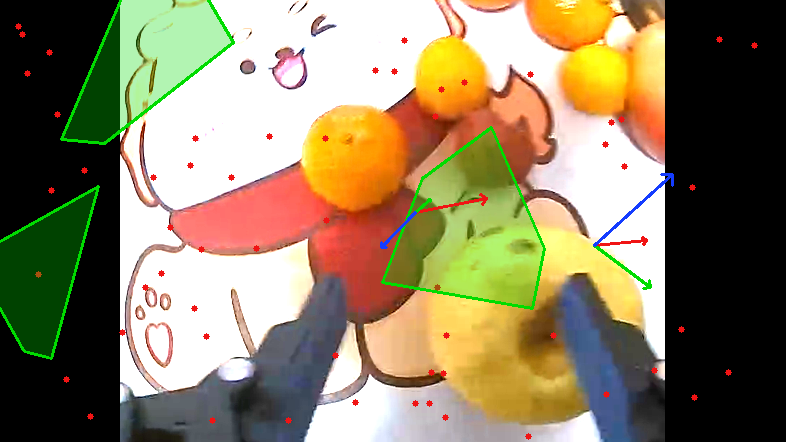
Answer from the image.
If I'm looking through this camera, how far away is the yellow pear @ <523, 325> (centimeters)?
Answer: 12.1
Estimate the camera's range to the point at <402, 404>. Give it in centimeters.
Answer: 16.7
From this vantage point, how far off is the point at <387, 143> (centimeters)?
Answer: 15.6
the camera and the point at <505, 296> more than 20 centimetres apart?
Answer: no
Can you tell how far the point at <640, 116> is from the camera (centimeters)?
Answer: 15.7
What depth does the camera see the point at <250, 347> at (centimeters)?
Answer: 17.1
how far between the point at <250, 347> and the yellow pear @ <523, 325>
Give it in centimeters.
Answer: 11.0
